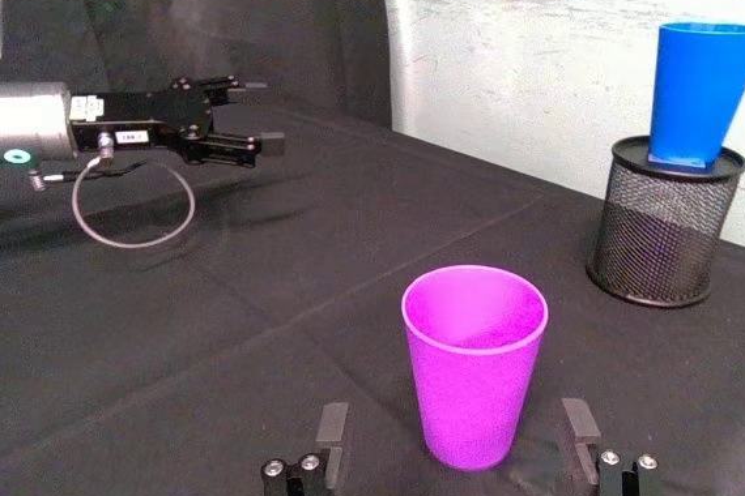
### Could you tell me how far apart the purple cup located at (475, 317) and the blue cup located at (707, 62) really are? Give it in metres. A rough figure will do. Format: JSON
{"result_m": 0.21}

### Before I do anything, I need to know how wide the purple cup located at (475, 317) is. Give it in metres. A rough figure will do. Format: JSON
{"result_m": 0.05}

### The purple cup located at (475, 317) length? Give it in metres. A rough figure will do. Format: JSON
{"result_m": 0.09}

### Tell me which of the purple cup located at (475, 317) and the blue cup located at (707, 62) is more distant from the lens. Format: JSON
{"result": "blue cup"}

